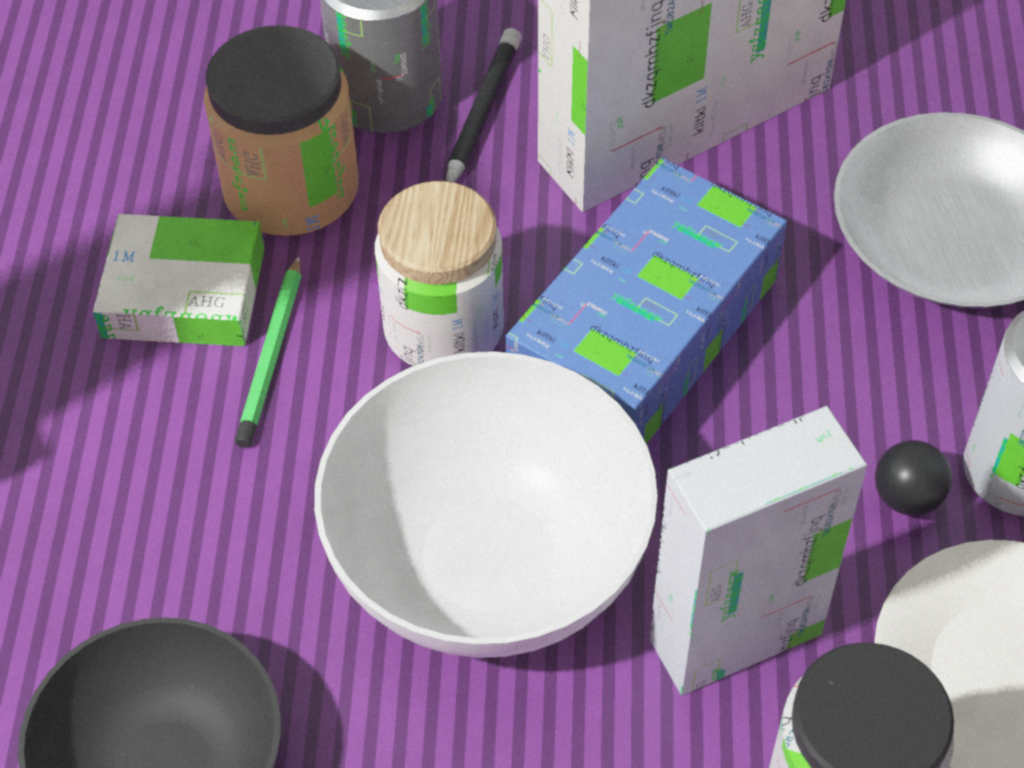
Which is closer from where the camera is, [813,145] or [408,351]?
[408,351]

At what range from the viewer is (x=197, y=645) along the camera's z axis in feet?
3.247

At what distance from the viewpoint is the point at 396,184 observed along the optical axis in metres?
1.215

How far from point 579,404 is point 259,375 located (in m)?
0.201

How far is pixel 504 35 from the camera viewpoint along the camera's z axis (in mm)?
1276

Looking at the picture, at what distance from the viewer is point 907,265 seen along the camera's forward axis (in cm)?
116.7

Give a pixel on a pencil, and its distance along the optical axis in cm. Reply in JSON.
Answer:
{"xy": [268, 357], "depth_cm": 112.4}

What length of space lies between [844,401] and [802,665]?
7.01 inches

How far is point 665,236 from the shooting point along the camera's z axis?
3.651 ft

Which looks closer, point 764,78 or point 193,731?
point 193,731

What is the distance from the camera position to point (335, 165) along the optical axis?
3.787ft

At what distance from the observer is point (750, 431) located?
3.614 ft

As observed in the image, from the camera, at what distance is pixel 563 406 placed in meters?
1.056

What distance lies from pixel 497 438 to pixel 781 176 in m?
0.285

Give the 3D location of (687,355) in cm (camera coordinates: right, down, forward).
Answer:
(10.1, -1.6, 107.9)

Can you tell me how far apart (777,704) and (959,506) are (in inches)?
6.61

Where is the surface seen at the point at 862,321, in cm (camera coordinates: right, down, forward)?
(21.5, -3.8, 114.7)

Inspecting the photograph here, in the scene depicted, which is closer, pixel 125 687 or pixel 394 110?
pixel 125 687
